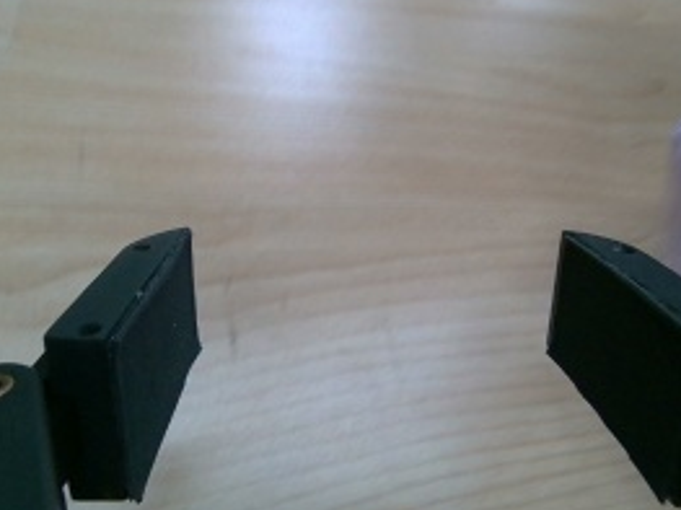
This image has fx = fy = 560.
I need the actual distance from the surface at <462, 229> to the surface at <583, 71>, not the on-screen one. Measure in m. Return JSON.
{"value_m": 0.137}
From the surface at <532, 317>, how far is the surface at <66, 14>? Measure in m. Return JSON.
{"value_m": 0.205}
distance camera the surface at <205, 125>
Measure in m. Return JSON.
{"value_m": 0.196}
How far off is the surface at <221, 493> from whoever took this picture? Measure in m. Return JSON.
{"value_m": 0.134}
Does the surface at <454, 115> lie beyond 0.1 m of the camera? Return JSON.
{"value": true}
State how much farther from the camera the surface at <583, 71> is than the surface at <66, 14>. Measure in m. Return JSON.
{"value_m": 0.065}
